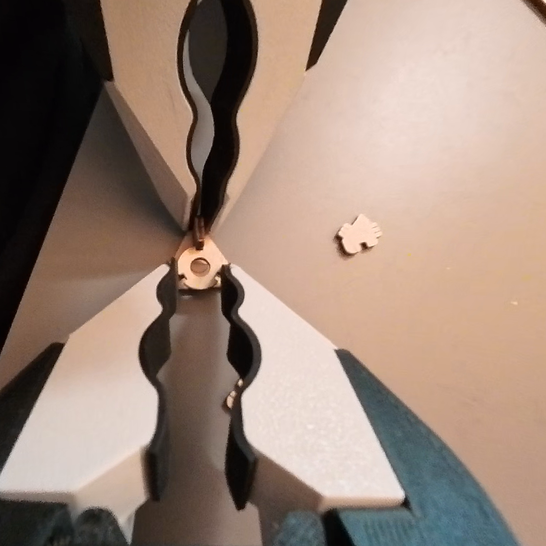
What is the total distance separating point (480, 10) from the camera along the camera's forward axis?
212mm

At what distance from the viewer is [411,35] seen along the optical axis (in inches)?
8.04

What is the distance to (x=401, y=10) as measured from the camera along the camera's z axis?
8.13 inches

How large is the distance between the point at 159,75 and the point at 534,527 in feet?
0.655

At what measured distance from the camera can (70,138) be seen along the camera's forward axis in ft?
0.557

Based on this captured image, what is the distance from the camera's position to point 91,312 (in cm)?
15.0

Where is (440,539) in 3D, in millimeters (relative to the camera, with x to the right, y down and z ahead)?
(23, 39, 61)

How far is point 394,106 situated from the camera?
19.4cm

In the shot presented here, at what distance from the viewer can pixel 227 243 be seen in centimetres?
16.7

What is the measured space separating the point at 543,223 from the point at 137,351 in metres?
0.177

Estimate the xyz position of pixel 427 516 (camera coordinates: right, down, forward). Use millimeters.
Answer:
(22, 37, 63)

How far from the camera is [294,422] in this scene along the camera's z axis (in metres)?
0.076

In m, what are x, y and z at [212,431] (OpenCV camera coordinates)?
(-0.025, 0.061, 0.148)

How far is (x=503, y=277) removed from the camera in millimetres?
183
